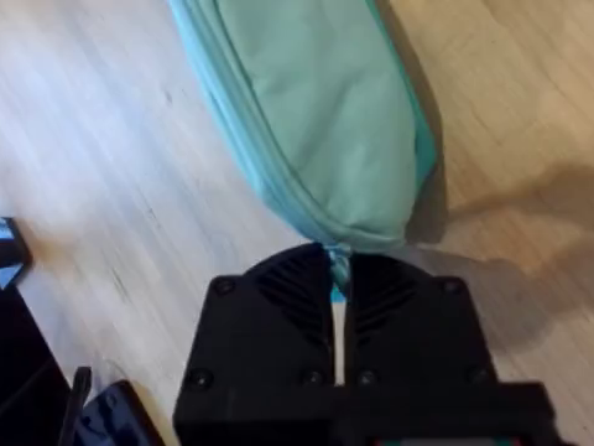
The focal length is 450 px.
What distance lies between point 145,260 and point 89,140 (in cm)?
9.5

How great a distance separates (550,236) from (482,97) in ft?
0.22

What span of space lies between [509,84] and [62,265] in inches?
13.38

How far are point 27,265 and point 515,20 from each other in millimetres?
395

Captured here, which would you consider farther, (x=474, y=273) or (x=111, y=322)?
(x=111, y=322)

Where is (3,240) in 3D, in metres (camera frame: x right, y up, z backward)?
(-0.234, -0.014, -0.384)

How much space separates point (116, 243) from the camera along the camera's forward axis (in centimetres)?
33.3

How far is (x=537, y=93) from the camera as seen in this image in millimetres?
184

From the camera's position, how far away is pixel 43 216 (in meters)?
0.37

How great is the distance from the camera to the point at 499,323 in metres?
0.21

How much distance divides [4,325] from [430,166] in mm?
373

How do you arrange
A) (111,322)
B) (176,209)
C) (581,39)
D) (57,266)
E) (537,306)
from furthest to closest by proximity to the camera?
(57,266), (111,322), (176,209), (537,306), (581,39)

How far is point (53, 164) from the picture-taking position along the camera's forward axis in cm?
35.6

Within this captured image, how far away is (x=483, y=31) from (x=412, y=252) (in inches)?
4.18

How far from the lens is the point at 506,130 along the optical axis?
0.19m

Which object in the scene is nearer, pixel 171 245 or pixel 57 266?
pixel 171 245

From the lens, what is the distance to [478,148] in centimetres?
19.9

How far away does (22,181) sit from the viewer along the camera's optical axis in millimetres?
379

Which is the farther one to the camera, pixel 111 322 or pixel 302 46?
pixel 111 322

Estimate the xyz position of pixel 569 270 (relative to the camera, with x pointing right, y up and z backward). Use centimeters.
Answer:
(11.8, -2.1, -18.7)

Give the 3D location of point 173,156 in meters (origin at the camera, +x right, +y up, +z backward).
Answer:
(-0.077, 0.042, -0.294)

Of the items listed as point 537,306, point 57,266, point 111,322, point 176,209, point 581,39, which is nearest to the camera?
point 581,39

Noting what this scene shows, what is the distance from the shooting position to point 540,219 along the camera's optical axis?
0.19 m
